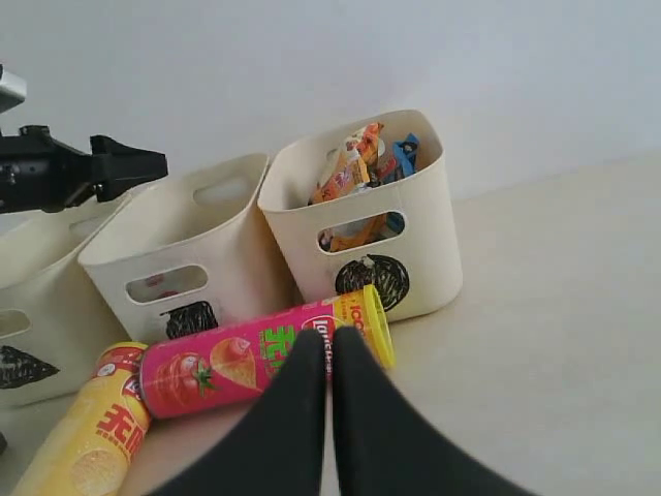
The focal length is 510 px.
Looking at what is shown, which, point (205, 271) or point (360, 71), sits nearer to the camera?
point (205, 271)

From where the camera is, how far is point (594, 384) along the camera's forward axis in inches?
14.11

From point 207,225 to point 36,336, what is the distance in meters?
0.24

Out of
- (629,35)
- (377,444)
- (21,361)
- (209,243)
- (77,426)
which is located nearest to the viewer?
(377,444)

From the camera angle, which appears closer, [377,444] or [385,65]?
[377,444]

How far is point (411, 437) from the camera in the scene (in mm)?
73

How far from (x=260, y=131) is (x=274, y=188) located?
0.13 m

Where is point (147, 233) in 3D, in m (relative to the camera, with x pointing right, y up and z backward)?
(-0.214, -0.007, -0.603)

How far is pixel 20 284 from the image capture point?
48.2cm

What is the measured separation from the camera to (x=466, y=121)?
24.60 inches

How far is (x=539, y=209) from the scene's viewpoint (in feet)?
1.94

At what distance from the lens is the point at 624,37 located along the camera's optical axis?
573 millimetres

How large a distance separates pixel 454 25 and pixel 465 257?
10.27 inches

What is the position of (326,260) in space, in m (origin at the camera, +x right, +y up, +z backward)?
(-0.002, -0.030, -0.454)

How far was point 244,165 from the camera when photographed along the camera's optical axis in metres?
0.66

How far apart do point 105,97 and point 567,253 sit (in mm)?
557

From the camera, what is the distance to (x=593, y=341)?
1.292ft
